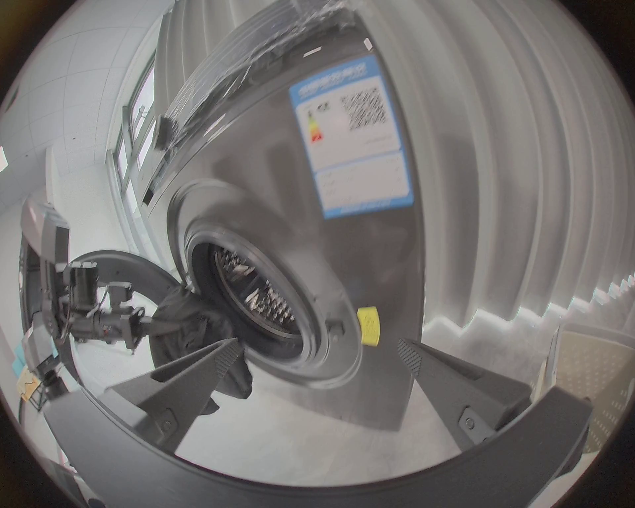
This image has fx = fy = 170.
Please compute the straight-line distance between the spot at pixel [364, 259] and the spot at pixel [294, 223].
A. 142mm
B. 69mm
B
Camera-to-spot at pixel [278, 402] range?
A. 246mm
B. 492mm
B
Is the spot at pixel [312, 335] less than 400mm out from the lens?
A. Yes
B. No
A
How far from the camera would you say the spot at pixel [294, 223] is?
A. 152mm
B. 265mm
A
